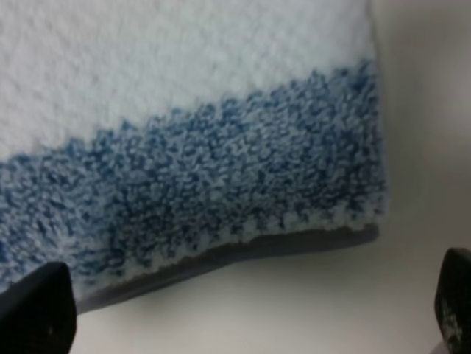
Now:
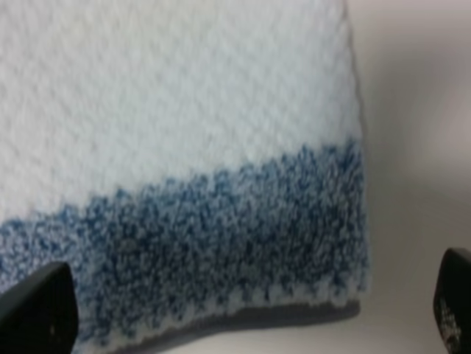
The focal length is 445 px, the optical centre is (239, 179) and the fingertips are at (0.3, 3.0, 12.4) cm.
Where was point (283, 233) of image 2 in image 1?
[296, 161]
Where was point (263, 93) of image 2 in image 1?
[268, 15]
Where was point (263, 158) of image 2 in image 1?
[271, 84]
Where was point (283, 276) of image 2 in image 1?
[298, 203]
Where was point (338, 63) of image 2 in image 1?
out of view
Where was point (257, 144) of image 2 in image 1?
[264, 70]
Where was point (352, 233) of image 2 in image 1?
[368, 157]
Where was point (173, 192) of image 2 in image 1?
[179, 122]
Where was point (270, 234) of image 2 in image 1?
[282, 162]
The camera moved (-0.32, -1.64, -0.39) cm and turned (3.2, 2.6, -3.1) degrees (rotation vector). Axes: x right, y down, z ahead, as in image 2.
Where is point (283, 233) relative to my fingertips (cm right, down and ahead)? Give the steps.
In image 1: (296, 161)
Lens distortion: small
With the camera's turn undone = (296, 161) rotated by (-3.2, -2.6, 3.1) degrees = (276, 188)
Parallax in y = 188 − 233 = -45 px
Pixels from centre = 188 − 179 = 9 px
Depth = (focal length × move down − pixels from centre × move ahead) ÷ parallax = (445 × (-1.64) − 9 × (-0.39)) ÷ (-45) = (-729.8 − (-3.51)) ÷ (-45) = -726.29 ÷ (-45) = 16.1 cm
Right of the camera = (x − centre x) × depth ÷ focal length = (283 − 239) × 16.1 ÷ 445 = 1.6 cm
Down from the camera = (y − centre y) × depth ÷ focal length = (233 − 179) × 16.1 ÷ 445 = 2.0 cm
Offset = (right, down, depth) − fingertips = (1.6, 2.0, 16.1) − (0.3, 3.0, 12.4) = (1.3, -1.0, 3.7) cm
Between the fingers? no
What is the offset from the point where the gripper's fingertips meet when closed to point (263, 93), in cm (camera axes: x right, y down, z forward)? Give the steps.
In image 1: (268, 15)
Lens distortion: small
With the camera's turn undone = (268, 15) rotated by (-3.2, -2.6, 3.1) degrees = (255, 44)
Parallax in y = 44 − 93 = -49 px
Pixels from centre = 44 − 179 = -135 px
Depth = (focal length × move down − pixels from centre × move ahead) ÷ parallax = (445 × (-1.64) − (-135) × (-0.39)) ÷ (-49) = (-729.8 − 52.65) ÷ (-49) = -782.45 ÷ (-49) = 16.0 cm
Right of the camera = (x − centre x) × depth ÷ focal length = (263 − 239) × 16.0 ÷ 445 = 0.9 cm
Down from the camera = (y − centre y) × depth ÷ focal length = (93 − 179) × 16.0 ÷ 445 = -3.1 cm
Offset = (right, down, depth) − fingertips = (0.9, -3.1, 16.0) − (0.3, 3.0, 12.4) = (0.6, -6.1, 3.6) cm
Between the fingers? no
